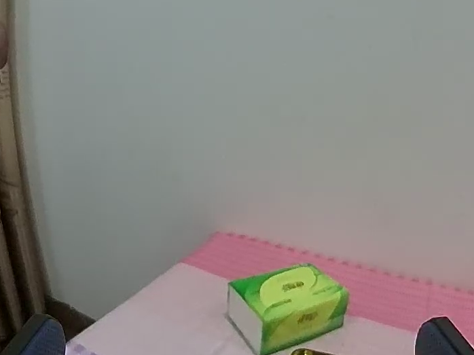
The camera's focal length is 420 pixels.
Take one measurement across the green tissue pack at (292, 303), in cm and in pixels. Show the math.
Real size ≈ 16.0 cm
Opposite edges: (231, 324), (343, 287)
Size in pixels = √((343 − 231)² + (324 − 287)²) = 118 px
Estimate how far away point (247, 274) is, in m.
0.699
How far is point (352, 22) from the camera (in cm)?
60.0
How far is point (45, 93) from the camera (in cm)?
98.4
